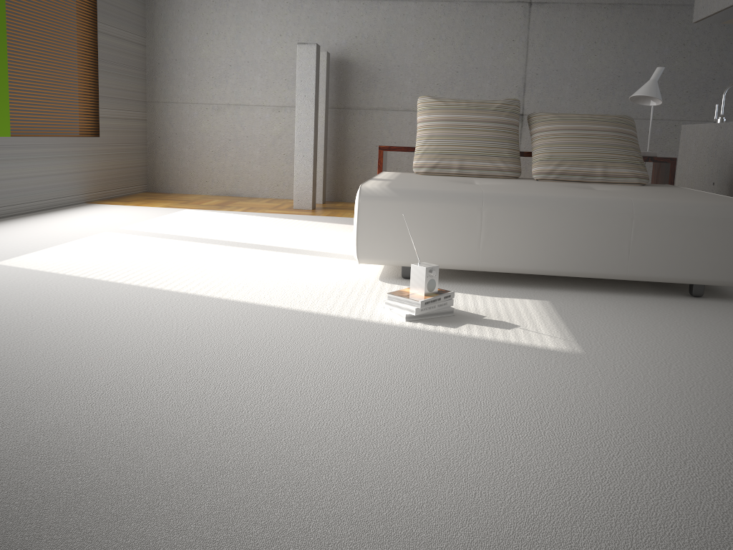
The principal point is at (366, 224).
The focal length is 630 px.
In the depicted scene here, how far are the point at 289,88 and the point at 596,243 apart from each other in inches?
192

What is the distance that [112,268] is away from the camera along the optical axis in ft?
11.6

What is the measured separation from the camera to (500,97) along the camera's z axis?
23.4 ft

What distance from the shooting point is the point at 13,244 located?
411cm

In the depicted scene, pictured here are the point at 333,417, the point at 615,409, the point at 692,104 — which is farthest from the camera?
the point at 692,104

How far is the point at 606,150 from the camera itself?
4.45 meters

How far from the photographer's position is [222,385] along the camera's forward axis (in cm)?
198

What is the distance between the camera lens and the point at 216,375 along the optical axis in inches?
81.0

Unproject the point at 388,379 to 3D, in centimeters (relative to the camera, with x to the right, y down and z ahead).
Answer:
(7, 51, 208)

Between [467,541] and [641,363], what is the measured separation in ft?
4.43

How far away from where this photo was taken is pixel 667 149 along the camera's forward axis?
23.0 ft

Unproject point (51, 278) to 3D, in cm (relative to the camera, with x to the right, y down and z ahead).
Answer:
(-161, 28, 325)

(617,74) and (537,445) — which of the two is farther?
(617,74)

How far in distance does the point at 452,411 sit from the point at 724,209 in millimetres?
2206

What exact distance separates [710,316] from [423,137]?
236 cm

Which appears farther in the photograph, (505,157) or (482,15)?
(482,15)

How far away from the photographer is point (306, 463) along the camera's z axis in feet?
5.03

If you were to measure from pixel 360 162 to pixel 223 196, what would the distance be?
1695 mm

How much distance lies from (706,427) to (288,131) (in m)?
6.19

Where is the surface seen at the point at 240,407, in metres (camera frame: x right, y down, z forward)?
(-0.37, 0.53, 1.83)

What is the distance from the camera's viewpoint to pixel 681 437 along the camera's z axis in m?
1.75

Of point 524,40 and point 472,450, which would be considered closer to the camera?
point 472,450

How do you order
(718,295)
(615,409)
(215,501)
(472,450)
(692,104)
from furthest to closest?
(692,104), (718,295), (615,409), (472,450), (215,501)
